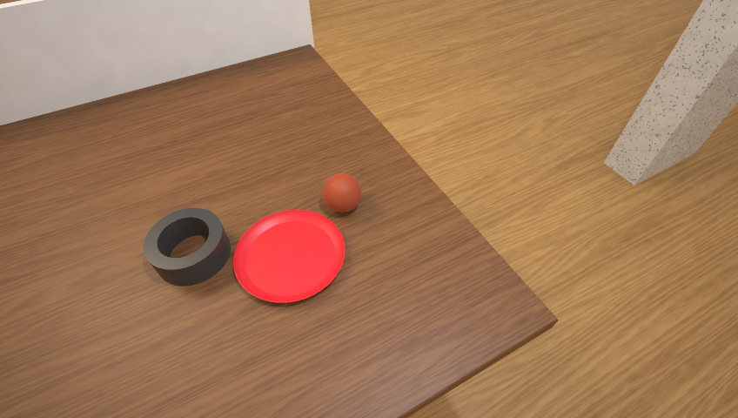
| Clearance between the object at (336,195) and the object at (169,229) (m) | 0.166 metres |
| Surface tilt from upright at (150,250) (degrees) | 90 degrees |
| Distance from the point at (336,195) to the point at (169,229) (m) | 0.267 metres |
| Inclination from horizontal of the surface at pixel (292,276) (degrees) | 0 degrees |
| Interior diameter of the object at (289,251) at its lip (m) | 0.171 metres |
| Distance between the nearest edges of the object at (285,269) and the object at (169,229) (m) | 0.013 metres |
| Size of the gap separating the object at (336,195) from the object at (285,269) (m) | 0.017 metres |
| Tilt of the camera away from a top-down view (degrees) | 40 degrees |
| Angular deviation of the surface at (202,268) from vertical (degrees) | 0 degrees |
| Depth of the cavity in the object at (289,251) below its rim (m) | 0.011 metres |
